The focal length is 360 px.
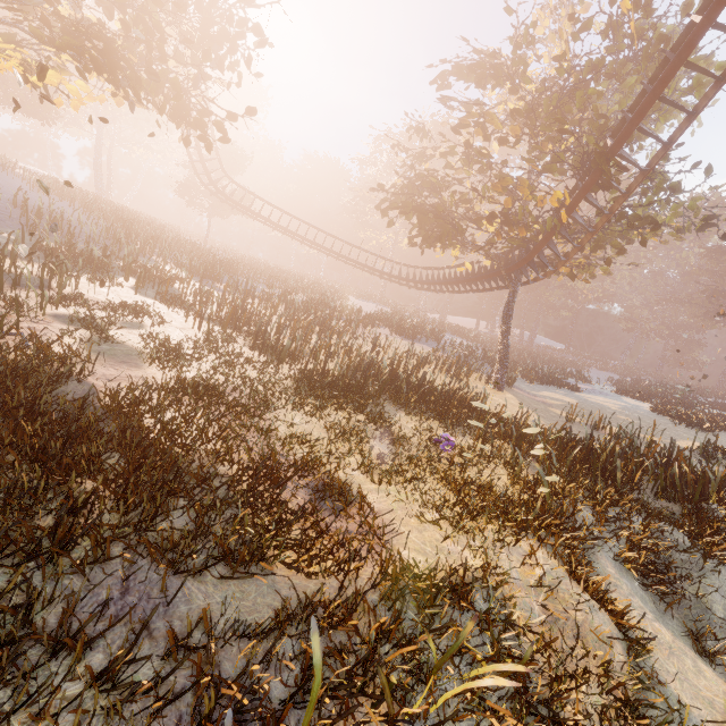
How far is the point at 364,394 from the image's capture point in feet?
38.7

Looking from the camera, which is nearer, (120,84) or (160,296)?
(120,84)

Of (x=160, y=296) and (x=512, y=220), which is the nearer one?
(x=160, y=296)

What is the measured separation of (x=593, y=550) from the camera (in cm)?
711

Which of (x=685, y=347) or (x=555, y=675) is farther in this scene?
(x=685, y=347)

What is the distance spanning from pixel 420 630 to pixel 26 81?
15554mm

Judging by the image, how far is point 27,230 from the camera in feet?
51.1

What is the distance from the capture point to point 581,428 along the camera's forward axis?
18.1 metres

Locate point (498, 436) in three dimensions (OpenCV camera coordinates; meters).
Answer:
(4.78, 2.58, 12.80)

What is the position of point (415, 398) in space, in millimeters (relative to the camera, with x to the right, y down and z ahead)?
(1895, 1284, 13039)

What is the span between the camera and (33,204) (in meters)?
20.2

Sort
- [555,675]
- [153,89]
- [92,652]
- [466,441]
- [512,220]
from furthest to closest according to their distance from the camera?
[512,220] → [466,441] → [153,89] → [555,675] → [92,652]

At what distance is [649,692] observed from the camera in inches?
194

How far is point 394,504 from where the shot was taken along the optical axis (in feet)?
22.3

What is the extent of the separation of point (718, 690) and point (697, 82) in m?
21.1

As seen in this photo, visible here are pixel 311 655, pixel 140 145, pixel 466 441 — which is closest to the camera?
pixel 311 655

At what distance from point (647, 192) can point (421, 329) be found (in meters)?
22.2

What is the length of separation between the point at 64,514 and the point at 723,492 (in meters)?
14.6

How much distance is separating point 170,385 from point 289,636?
19.1 feet

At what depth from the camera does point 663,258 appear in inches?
2908

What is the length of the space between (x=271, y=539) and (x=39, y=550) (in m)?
2.30

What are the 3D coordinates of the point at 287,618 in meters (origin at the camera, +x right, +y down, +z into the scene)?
(-0.74, 2.52, 3.57)

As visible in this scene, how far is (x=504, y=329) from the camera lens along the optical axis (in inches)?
840
